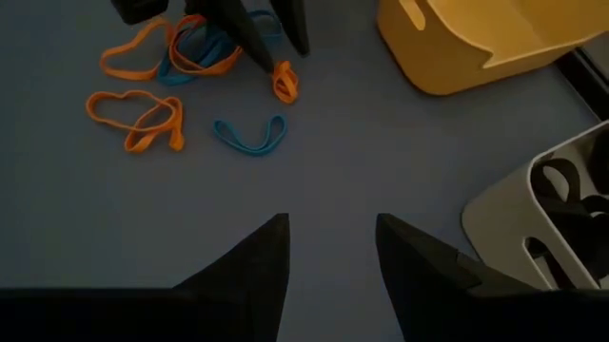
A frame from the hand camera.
**Question:** How much further along its pointing direction must the tool tip go to reach the level of the yellow bin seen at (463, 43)? In inches, please.
**Answer:** 5.6

**Question:** Which way is the yellow bin from the gripper, left or right?
**Answer:** right

